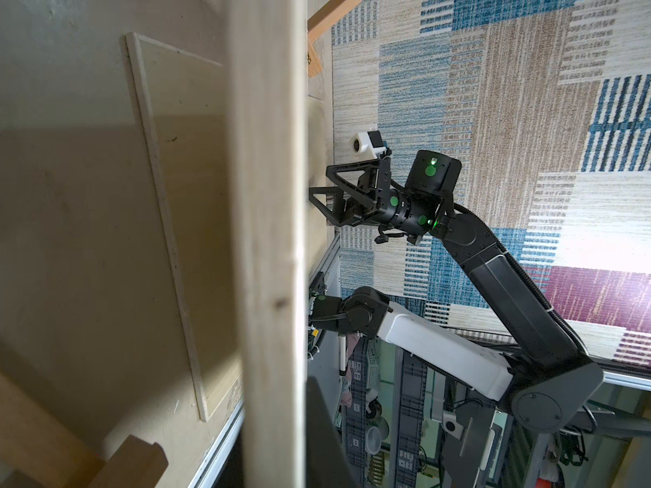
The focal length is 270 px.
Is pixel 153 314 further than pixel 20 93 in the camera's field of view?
Yes

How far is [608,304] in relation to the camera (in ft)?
2.267

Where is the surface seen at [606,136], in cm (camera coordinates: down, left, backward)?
(-19.5, -53.1, -59.4)

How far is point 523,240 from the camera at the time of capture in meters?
0.694

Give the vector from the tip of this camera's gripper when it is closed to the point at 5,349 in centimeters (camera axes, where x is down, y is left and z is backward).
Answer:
(-0.3, 13.2, -1.1)

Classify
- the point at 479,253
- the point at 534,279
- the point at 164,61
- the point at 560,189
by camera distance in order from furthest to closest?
the point at 534,279 > the point at 560,189 > the point at 479,253 > the point at 164,61

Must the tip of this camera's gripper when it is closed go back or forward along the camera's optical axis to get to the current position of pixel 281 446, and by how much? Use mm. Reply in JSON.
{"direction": "back", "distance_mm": 43}

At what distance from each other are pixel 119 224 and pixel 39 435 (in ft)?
0.337

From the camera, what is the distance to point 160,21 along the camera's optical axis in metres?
0.168

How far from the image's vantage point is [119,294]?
0.158m

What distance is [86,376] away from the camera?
0.466 feet

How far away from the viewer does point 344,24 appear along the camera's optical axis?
64.4 cm

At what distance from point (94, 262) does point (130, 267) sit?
0.023 metres

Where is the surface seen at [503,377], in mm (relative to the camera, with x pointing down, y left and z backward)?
(186, -260, -451)

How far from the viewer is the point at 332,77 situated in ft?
2.249

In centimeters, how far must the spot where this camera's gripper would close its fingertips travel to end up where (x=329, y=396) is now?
78.3

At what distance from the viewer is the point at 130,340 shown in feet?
0.549

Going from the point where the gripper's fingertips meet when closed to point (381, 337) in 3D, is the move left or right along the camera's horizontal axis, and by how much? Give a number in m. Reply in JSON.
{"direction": "right", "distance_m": 0.104}

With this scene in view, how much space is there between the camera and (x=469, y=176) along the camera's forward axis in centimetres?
68.1

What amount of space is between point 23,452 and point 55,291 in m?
0.065

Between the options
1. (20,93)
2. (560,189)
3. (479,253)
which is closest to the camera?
(20,93)

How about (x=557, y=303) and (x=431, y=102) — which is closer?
(x=431, y=102)

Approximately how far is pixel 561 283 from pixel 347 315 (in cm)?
53.8

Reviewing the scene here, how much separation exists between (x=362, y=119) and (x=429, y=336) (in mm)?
498

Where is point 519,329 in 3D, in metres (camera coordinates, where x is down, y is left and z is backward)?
(0.119, -0.284, -0.452)

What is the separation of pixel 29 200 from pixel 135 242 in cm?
6.0

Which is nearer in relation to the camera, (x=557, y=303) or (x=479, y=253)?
(x=479, y=253)
